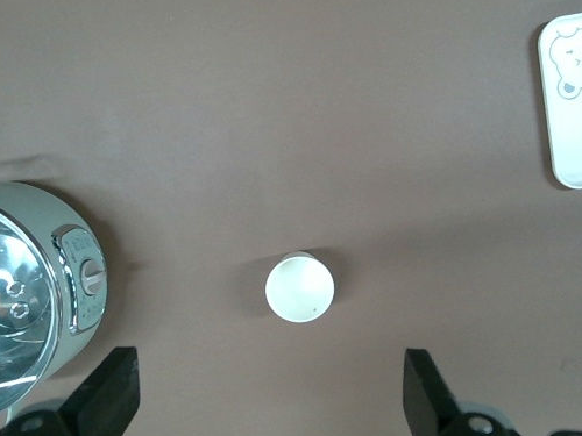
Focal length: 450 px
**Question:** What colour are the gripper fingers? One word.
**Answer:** Black

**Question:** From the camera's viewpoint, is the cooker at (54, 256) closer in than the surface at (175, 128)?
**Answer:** yes

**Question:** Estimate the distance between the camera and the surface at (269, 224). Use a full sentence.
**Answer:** Measured from the camera, the surface at (269, 224) is 59.0 centimetres away.

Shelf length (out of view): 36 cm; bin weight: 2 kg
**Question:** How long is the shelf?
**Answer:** The shelf is 36 cm long.

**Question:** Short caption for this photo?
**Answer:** Gripper above a few items on a plain surface

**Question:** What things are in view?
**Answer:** Pale green appliance, white round object, white case with a cartoon face, black gripper fingers

